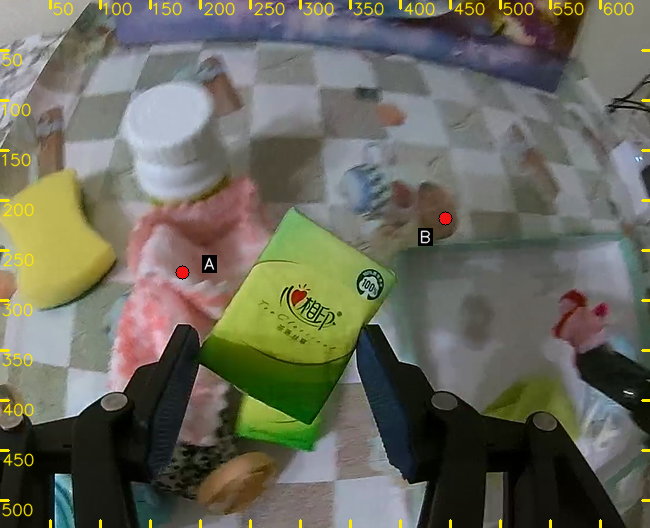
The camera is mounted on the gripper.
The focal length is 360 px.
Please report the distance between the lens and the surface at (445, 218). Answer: Approximately 28.7 cm
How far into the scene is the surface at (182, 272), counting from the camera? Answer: Approximately 17.3 cm
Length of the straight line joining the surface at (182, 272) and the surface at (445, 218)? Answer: Approximately 21.1 cm
